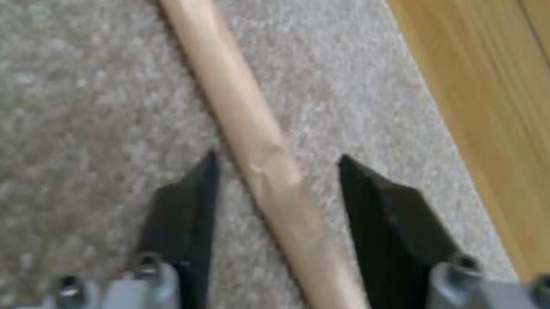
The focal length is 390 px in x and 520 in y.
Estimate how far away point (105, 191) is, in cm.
10.7
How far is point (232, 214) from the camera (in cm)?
13.5
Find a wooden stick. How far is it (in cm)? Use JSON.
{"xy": [272, 174], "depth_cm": 13.5}
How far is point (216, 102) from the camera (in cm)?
13.6
